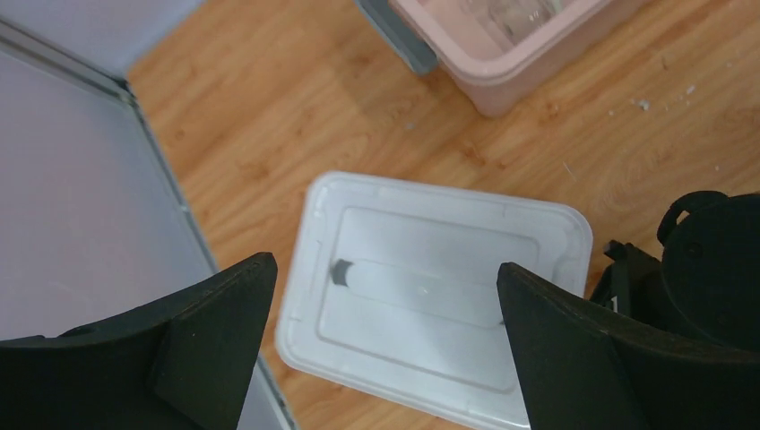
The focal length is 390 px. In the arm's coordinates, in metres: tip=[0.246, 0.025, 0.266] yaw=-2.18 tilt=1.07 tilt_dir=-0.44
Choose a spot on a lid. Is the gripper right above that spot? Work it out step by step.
Lid: at (392, 322)
Spot straight below the gripper: (460, 280)
Error right in the image ≈ -0.071 m
Error up in the image ≈ -0.045 m
Image right, in the arm's axes = (cos(yaw), sin(yaw)) = (cos(-2.18), sin(-2.18)) = (-0.572, -0.820)
Image up, in the arm's axes = (-sin(yaw), cos(yaw)) = (0.820, -0.572)
Move = error right × image right + error up × image up = -0.071 × (-0.572, -0.820) + (-0.045) × (0.820, -0.572) = (0.004, 0.084) m
New position = tip + move = (0.246, 0.025) + (0.004, 0.084) = (0.250, 0.109) m
Length of the move = √(0.004² + 0.084²) = 0.084 m
Lined up (within 0.02 m)? 0.084 ≥ 0.02, so no
